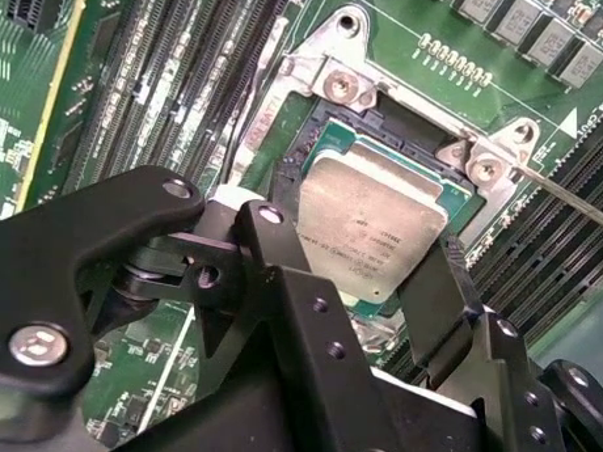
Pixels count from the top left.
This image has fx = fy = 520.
Checking pixel <458, 396> against pixel <248, 130>, the one with less depth is pixel <458, 396>.
The distance between the lens and pixel <553, 198> is one hundred forty-seven millimetres.
Measured point to point, pixel <458, 396> and pixel <173, 263> are sixty-four millimetres apart.
From the viewpoint of this photo, pixel <19, 28> is one hundred thirty-two millimetres away.
Relative to pixel <173, 263>, pixel <429, 363> is further back by twenty-nine millimetres.
The estimated distance from pixel <248, 130> to pixel <244, 427> is ninety-three millimetres.
